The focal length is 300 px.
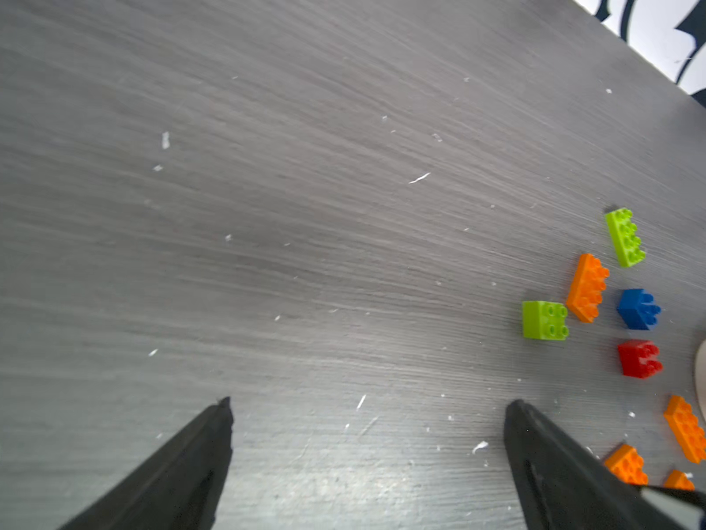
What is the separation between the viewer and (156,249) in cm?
18.0

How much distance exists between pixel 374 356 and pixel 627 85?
547mm

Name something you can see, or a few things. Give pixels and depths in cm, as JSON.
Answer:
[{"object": "red brick", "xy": [640, 358], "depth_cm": 30.6}]

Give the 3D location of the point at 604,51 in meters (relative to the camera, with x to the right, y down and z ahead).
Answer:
(0.372, -0.296, 0.413)

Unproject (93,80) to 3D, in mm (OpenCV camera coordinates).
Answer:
(-156, -105, 180)

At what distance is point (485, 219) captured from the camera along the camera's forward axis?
27.8cm

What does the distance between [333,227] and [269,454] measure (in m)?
0.14

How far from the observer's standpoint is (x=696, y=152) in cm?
47.5

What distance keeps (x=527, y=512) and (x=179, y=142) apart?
23.9 centimetres

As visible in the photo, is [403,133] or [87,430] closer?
[87,430]

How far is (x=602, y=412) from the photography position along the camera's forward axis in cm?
29.9

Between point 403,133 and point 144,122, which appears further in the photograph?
point 403,133

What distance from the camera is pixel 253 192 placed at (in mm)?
205

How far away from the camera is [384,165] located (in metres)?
0.25

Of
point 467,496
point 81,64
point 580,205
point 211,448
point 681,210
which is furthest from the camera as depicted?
point 681,210

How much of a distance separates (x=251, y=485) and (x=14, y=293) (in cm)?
15.8

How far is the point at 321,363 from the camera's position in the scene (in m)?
0.20

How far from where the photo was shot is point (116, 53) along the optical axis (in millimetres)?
186
